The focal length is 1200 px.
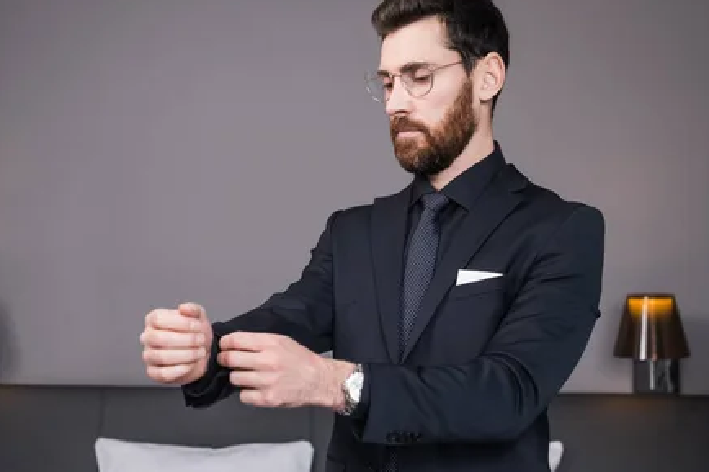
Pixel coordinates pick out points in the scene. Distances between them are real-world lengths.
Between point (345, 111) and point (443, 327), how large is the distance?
2.44 metres

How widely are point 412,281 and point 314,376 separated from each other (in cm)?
38

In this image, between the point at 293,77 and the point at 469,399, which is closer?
the point at 469,399

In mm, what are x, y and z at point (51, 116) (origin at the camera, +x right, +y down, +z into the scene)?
(-1036, -408, 4079)

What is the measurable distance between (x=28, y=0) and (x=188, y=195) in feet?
2.88

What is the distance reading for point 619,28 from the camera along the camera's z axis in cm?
414

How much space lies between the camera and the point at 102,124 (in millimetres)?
4078

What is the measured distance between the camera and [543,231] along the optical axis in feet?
5.75

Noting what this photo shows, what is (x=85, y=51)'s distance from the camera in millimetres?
4093

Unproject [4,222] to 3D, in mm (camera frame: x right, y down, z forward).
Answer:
(-1191, -44, 4054)

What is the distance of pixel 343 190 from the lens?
161 inches

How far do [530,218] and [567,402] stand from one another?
7.14ft

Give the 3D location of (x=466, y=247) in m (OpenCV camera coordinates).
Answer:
(0.16, 0.02, 1.77)

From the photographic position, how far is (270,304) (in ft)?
6.24

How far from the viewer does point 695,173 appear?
13.5ft

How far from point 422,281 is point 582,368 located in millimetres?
2394

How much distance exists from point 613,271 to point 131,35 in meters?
1.83

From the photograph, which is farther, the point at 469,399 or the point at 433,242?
the point at 433,242

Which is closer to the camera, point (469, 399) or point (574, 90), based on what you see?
point (469, 399)

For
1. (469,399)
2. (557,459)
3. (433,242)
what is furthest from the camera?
(557,459)

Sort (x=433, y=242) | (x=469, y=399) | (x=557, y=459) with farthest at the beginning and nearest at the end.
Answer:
(x=557, y=459)
(x=433, y=242)
(x=469, y=399)

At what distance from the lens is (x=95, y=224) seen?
4062 mm

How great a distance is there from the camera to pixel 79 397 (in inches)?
151
